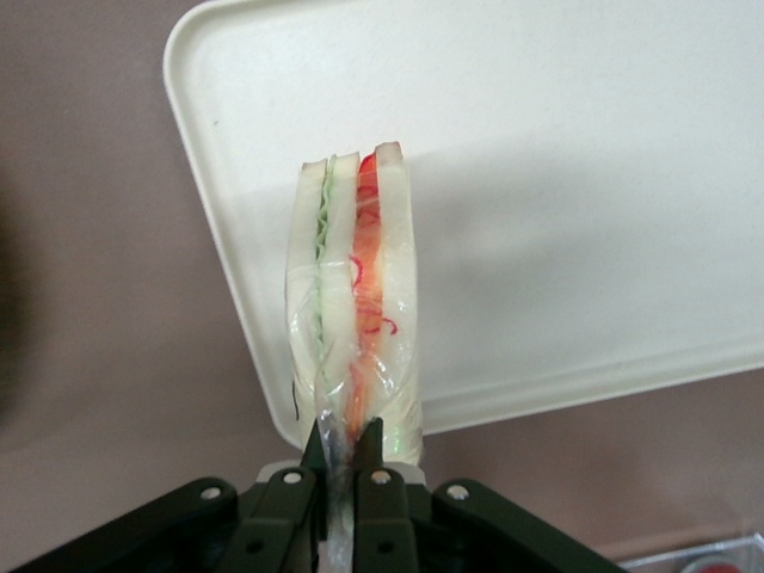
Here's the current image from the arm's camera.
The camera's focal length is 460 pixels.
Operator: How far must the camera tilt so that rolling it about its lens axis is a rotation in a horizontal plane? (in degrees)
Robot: 19
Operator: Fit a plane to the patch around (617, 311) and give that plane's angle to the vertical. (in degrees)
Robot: 90
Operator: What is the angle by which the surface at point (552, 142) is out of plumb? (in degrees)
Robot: 90
